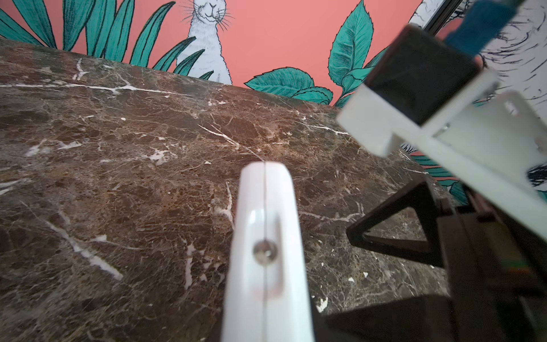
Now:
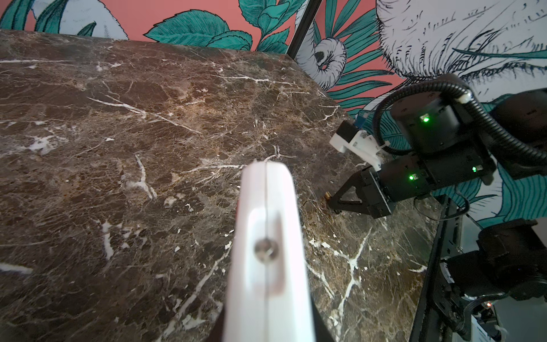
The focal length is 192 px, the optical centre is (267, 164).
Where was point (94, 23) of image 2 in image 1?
[212, 71]
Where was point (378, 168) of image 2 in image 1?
moved
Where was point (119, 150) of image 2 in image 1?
[213, 174]
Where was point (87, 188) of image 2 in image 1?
[182, 204]
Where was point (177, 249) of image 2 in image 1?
hidden
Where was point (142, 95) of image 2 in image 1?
[238, 129]
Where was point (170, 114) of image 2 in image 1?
[258, 149]
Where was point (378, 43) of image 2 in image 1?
hidden
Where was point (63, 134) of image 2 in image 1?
[174, 151]
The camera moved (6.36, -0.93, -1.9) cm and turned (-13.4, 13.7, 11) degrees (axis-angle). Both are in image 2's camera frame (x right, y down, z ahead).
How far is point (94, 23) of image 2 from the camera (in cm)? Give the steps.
Same point in image 1: (212, 71)
Lens distortion: small, but non-square pixels can throw off triangulation
Depth ~ 39.5 cm
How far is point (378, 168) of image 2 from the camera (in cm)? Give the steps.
Same point in image 1: it moved, so can't triangulate
Depth ~ 29.8 cm
